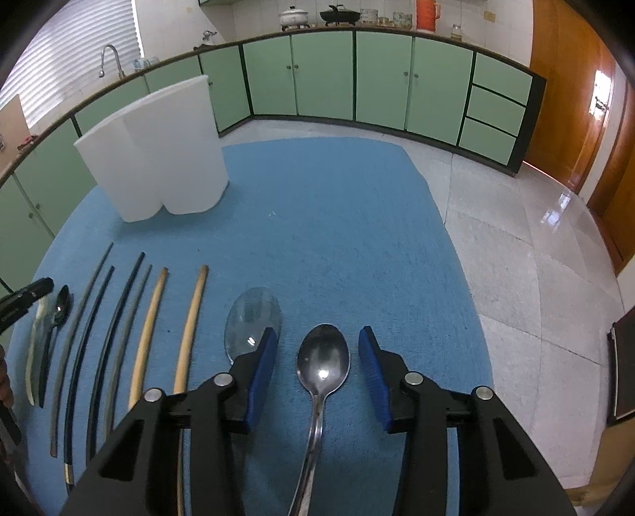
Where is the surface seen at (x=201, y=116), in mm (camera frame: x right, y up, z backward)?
(-95, 125, -151)

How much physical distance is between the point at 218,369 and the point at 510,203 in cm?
149.6

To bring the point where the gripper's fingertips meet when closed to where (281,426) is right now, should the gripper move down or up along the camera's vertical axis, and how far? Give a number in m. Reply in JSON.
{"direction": "down", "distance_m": 0.045}

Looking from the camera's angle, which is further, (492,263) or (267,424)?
(492,263)

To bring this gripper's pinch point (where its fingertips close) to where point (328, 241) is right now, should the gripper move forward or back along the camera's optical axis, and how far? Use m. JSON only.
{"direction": "forward", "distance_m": 0.054}

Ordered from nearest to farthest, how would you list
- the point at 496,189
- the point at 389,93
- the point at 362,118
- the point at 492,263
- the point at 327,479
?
the point at 327,479, the point at 492,263, the point at 496,189, the point at 389,93, the point at 362,118

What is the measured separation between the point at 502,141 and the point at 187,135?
5.560 ft

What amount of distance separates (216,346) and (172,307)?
51mm

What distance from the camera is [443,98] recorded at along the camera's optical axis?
1052 mm

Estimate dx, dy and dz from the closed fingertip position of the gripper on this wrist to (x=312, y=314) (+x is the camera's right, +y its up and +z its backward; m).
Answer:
(-0.004, 0.010, -0.018)

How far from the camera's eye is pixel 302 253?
0.18m

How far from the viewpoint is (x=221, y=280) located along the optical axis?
0.543ft

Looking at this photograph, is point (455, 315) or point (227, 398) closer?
point (227, 398)

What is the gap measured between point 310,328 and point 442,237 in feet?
0.43

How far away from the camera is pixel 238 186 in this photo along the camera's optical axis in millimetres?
236

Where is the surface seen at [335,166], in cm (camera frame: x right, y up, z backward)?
(1.9, 11.3, -24.9)

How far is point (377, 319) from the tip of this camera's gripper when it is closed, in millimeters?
38

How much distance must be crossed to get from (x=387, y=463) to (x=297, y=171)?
26.3 cm

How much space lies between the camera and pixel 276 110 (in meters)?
1.67

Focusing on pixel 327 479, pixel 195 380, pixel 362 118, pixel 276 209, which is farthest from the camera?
pixel 362 118

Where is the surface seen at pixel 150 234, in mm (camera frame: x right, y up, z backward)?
(-170, 36, -203)

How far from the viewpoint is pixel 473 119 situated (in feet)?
3.45

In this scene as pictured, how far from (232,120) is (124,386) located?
6.783 ft

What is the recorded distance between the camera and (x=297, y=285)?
0.16 meters

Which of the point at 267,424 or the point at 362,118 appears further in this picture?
the point at 362,118

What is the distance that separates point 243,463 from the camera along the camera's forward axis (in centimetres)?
9.4

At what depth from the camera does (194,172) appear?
17.9cm
